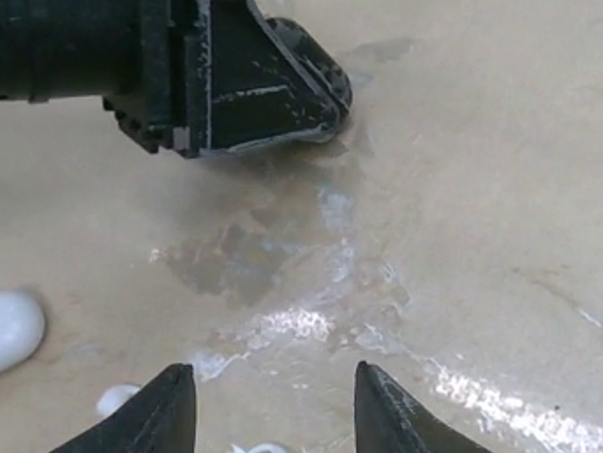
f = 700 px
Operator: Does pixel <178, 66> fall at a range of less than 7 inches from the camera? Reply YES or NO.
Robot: NO
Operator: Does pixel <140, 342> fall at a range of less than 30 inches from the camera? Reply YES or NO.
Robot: YES
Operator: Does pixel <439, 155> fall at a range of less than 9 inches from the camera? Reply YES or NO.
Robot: NO
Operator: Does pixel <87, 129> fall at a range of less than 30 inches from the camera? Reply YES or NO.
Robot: YES
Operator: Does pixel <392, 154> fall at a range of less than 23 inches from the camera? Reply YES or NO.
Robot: YES
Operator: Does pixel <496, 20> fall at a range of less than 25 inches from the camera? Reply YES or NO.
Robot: YES
